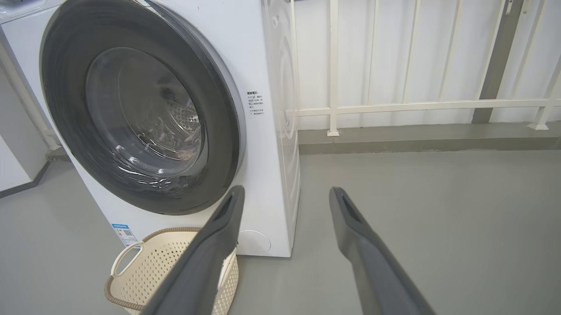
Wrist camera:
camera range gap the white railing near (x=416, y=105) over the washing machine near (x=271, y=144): 28.2 inches.
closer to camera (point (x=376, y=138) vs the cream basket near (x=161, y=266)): The cream basket near (x=161, y=266).
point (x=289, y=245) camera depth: 23.2 inches.
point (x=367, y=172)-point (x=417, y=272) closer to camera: Point (x=417, y=272).
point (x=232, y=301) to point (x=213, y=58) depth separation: 6.2 inches.
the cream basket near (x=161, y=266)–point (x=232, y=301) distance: 9.5 inches.
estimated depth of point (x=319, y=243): 26.4 inches.
